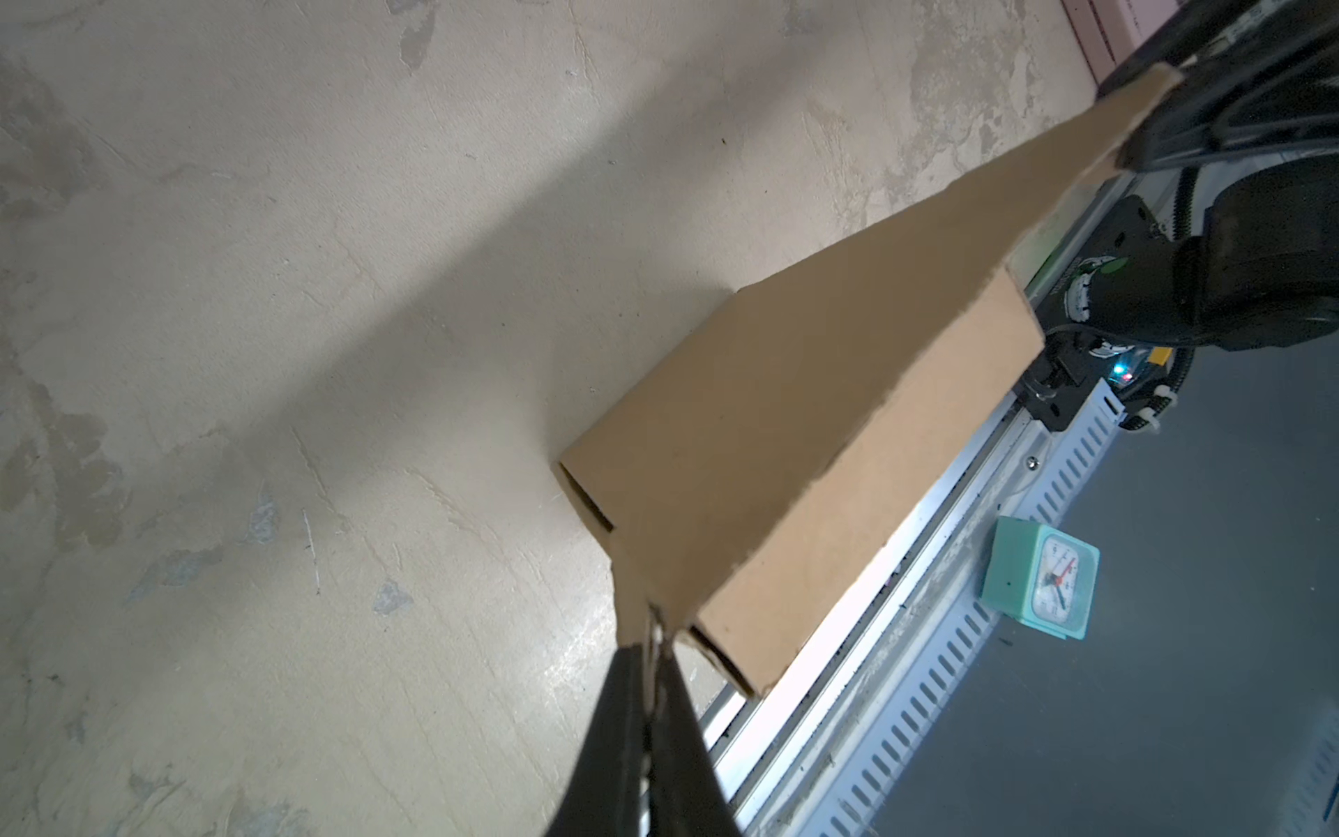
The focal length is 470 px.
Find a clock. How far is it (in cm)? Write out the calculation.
Position in the image: (1043, 565)
Opposite edges: (1030, 626), (1052, 528)
Span in the image = √((1052 - 1030)² + (626 - 528)²) = 100 px
Physical span ≈ 6.2 cm
Distance from the camera = focal length × physical span / span in the image = 470 × 6.2 / 100 = 29.1 cm
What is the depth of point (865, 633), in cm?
31.2
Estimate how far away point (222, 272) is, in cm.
23.0
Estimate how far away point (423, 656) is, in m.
0.245
